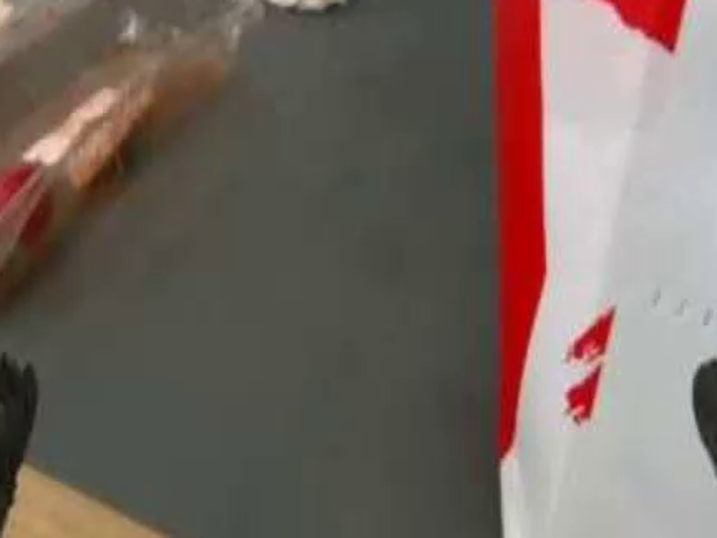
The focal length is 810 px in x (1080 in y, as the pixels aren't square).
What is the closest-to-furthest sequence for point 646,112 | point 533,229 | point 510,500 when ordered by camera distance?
point 646,112, point 533,229, point 510,500

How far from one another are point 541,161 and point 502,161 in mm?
35

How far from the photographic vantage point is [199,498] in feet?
0.839

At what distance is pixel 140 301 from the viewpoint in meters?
0.317

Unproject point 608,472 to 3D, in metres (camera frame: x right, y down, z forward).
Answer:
(0.057, 0.035, 0.185)

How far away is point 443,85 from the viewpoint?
43.3cm

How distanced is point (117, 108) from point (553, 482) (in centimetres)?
24.2

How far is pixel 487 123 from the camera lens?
41.0cm

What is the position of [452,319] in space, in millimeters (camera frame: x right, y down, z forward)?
(36, 15, 316)

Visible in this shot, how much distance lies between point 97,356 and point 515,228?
16.4 centimetres

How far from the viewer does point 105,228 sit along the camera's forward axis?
34.6 centimetres

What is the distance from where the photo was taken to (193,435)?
10.74 inches

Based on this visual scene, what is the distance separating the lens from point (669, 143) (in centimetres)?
15.8

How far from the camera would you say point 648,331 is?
17.1 cm

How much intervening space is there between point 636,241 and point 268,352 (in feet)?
0.535

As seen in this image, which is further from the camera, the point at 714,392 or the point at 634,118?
the point at 634,118

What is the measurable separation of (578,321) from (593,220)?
0.018m

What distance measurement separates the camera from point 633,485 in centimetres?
18.3

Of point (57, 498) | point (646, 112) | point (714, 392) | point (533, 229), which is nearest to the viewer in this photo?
point (714, 392)

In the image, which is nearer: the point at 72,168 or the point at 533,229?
the point at 533,229

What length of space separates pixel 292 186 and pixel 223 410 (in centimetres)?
11.1

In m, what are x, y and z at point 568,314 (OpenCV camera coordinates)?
(0.047, 0.008, 0.185)
